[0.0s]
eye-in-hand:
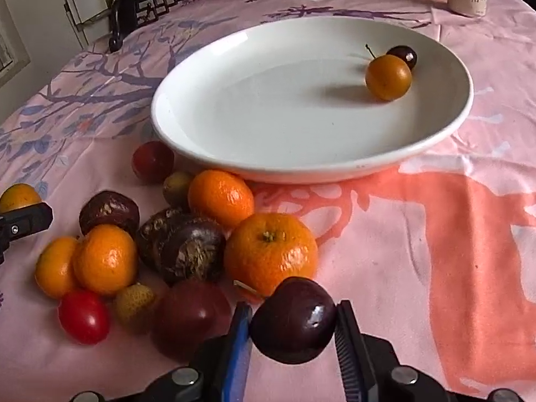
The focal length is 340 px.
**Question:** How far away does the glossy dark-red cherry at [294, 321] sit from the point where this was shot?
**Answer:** 10.7 centimetres

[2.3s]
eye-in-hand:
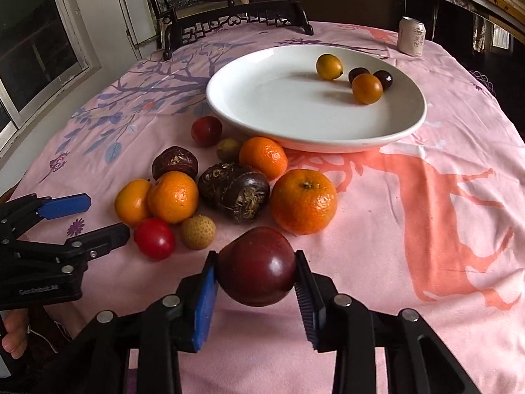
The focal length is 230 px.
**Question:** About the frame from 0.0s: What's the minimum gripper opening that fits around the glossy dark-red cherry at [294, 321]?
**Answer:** 3.0 centimetres

